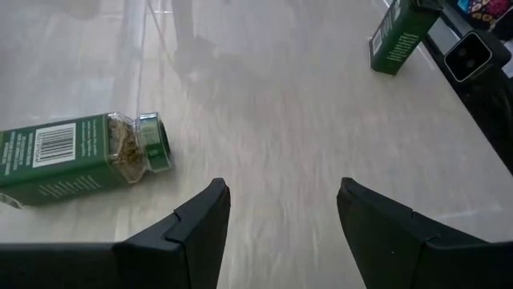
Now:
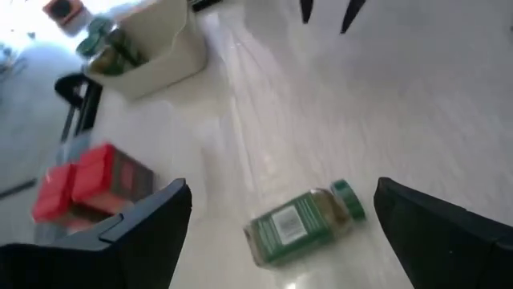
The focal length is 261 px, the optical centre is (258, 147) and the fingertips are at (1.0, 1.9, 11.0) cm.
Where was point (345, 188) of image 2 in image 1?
[151, 123]
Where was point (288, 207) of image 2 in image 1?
[66, 124]
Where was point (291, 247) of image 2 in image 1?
[45, 173]
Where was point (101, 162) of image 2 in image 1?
out of view
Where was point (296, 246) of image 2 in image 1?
[55, 174]
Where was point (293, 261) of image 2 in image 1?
[63, 201]
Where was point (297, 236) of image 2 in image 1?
[59, 161]
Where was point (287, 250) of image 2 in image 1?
[37, 178]
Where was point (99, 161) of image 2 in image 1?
out of view
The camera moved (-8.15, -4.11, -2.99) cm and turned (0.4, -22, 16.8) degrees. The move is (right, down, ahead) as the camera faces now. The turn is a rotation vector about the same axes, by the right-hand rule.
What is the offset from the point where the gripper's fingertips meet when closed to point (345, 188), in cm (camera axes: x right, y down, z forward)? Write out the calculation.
Same point in image 1: (151, 123)
Lens distortion: small
Without the rotation = (151, 123) rotated by (-0.4, 22, -16.8) degrees = (254, 142)
Shift in x = 254 − 345 = -91 px
Pixels from centre = 254 − 258 = -4 px
Depth = (focal length × move right − pixels from centre × move ahead) ÷ shift = (261 × (-8.15) − (-4) × (-2.99)) ÷ (-91) = (-2127.15 − 11.96) ÷ (-91) = -2139.11 ÷ (-91) = 23.5 cm
Right of the camera = (x − centre x) × depth ÷ focal length = (345 − 258) × 23.5 ÷ 261 = 7.8 cm
Down from the camera = (y − centre y) × depth ÷ focal length = (188 − 147) × 23.5 ÷ 261 = 3.7 cm
From the fingertips = (right, down, depth) − fingertips = (7.8, 3.7, 23.5) − (1.0, 1.9, 11.0) = (6.8, 1.8, 12.5) cm
Between the fingers? no
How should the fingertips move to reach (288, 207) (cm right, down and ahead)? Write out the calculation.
Same point in image 1: (66, 124)
Lens distortion: small
Without the rotation = (66, 124) rotated by (-0.4, 22, -16.8) degrees = (192, 163)
Shift in x = 192 − 288 = -96 px
Pixels from centre = 192 − 258 = -66 px
Depth = (focal length × move right − pixels from centre × move ahead) ÷ shift = (261 × (-8.15) − (-66) × (-2.99)) ÷ (-96) = (-2127.15 − 197.34) ÷ (-96) = -2324.49 ÷ (-96) = 24.2 cm
Right of the camera = (x − centre x) × depth ÷ focal length = (288 − 258) × 24.2 ÷ 261 = 2.8 cm
Down from the camera = (y − centre y) × depth ÷ focal length = (207 − 147) × 24.2 ÷ 261 = 5.6 cm
From the fingertips = (right, down, depth) − fingertips = (2.8, 5.6, 24.2) − (1.0, 1.9, 11.0) = (1.8, 3.7, 13.2) cm
Between the fingers? no
